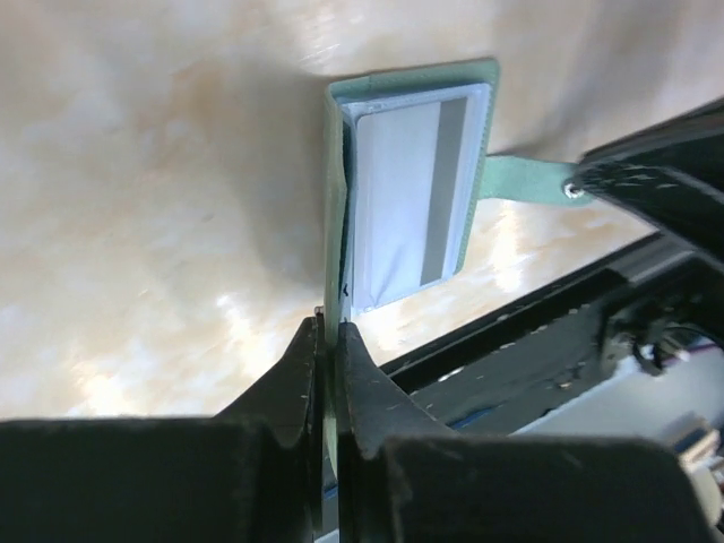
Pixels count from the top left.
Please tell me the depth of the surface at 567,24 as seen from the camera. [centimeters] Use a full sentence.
Seen from the camera, the surface at 567,24 lies at a depth of 20.2 centimeters.
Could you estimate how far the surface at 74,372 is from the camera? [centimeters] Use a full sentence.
The camera is separated from the surface at 74,372 by 19.4 centimeters.
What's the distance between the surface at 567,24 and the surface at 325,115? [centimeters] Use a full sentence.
The vector from the surface at 567,24 to the surface at 325,115 has a length of 10.8 centimeters.
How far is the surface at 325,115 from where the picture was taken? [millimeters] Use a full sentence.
The camera sees the surface at 325,115 at a depth of 178 millimeters.
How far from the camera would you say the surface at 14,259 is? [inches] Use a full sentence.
From the viewpoint of this photo, the surface at 14,259 is 6.2 inches away.
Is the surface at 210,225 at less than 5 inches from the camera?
No.
